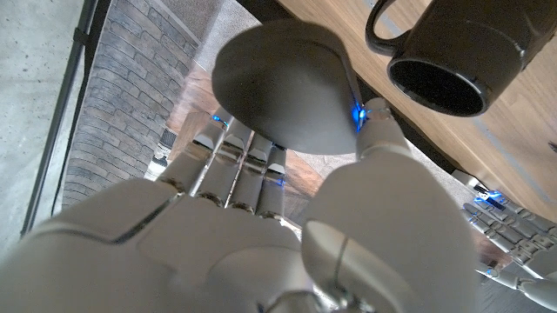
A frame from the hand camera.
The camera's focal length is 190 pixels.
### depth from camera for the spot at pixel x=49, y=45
approximately 504 mm

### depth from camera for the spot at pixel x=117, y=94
approximately 479 mm

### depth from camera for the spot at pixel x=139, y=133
approximately 514 mm

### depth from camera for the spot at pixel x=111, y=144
approximately 516 mm

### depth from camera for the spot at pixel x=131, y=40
approximately 442 mm

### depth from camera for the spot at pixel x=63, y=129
approximately 471 mm

